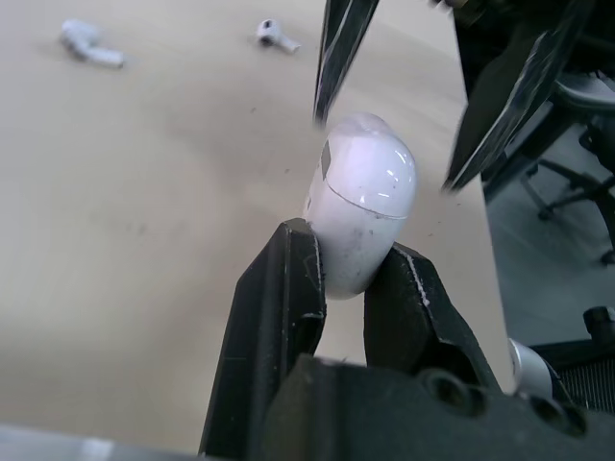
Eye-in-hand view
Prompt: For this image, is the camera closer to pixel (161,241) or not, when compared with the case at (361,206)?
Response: no

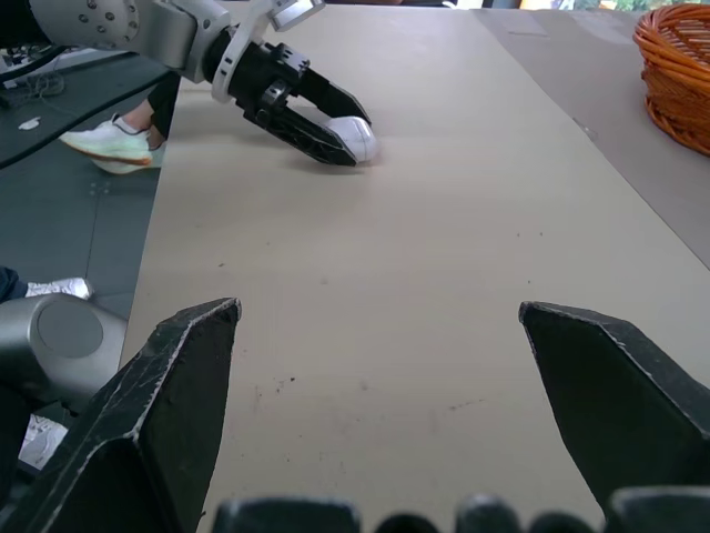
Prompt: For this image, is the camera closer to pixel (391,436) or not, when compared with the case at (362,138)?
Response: yes

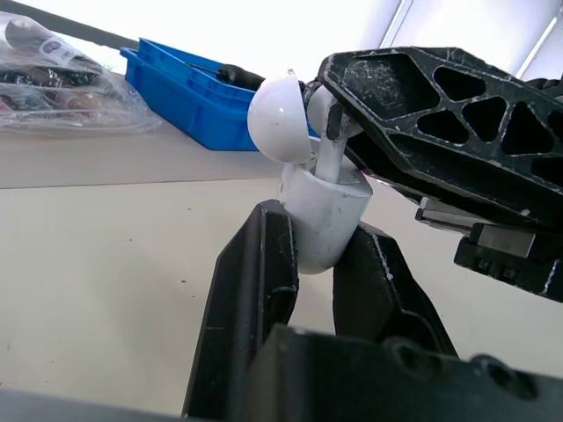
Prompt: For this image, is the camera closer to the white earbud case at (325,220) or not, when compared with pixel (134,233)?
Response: yes

